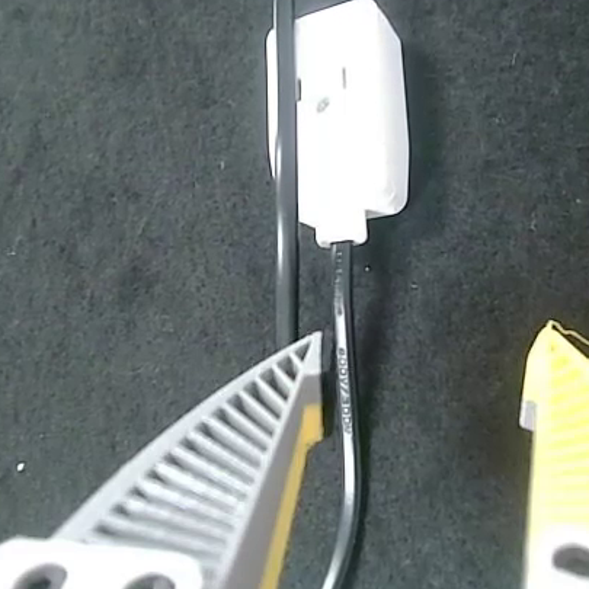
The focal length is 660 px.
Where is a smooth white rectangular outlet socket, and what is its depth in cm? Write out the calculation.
Position in the image: (352, 125)
Edges: (349, 2), (355, 242)
Size in the image = √((355 - 349)² + (242 - 2)²) = 240 px
Actual size ≈ 5.6 cm
Distance = focal length · actual size / size in the image = 660 · 5.6 / 240 = 15.4 cm
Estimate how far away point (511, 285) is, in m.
0.15
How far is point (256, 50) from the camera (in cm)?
18.9
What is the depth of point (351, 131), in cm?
15.0
